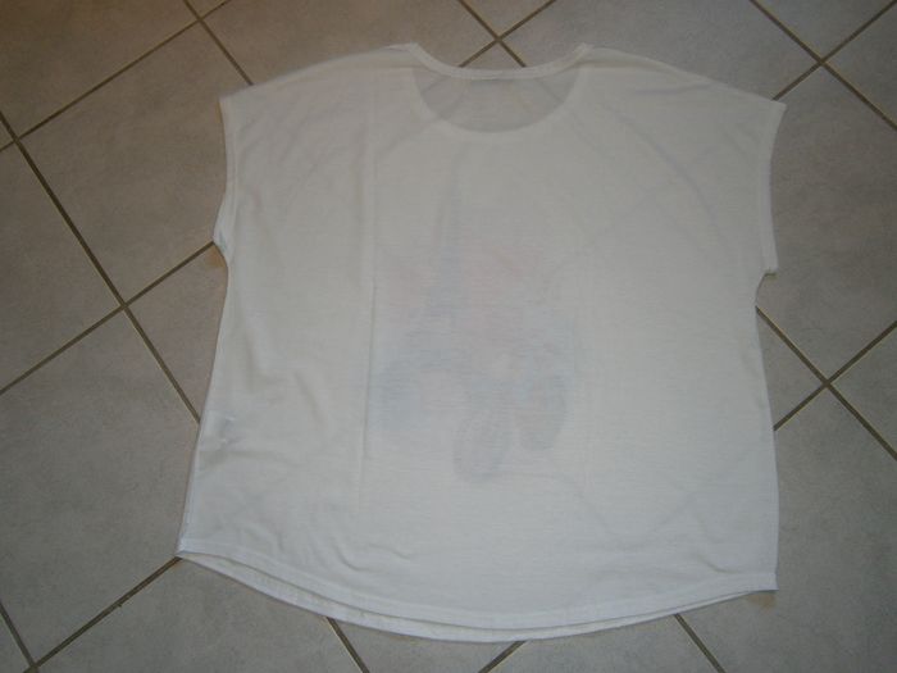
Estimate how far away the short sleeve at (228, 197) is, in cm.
89.6
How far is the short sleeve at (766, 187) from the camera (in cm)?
84.3
